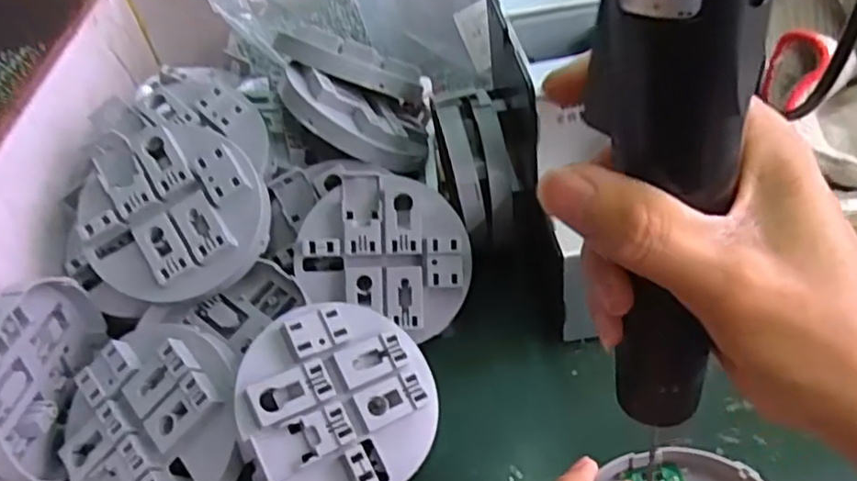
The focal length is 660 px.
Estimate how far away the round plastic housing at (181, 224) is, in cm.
38.4
